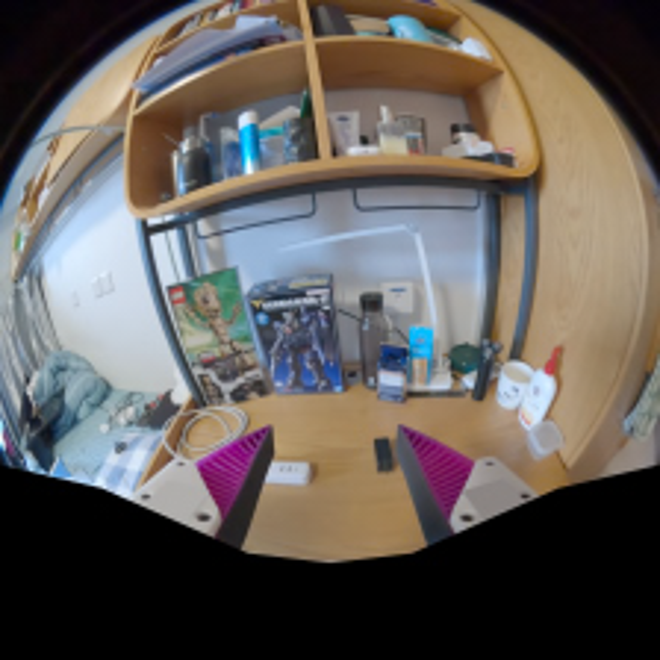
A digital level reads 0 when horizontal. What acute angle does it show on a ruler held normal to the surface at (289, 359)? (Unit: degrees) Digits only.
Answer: 4
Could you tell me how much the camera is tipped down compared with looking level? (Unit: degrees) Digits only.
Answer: 27
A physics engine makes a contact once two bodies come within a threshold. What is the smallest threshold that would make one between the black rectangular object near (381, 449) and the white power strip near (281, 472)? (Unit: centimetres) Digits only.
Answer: 12.6
